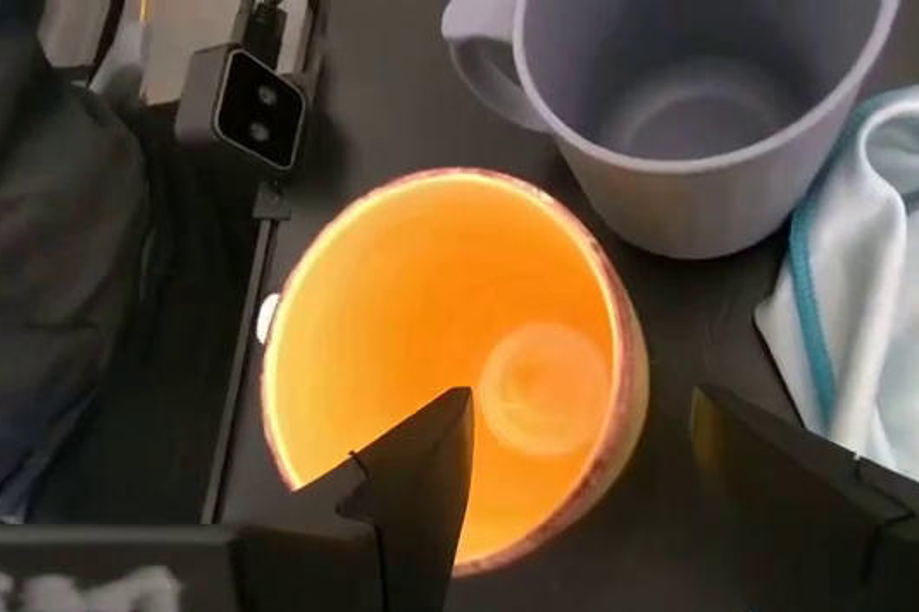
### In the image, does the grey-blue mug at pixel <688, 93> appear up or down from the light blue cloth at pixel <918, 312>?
up

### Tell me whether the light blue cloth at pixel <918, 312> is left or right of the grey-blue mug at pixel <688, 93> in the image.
right

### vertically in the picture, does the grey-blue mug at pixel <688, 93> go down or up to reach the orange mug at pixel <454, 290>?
down

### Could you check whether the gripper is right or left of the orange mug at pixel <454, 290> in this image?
right

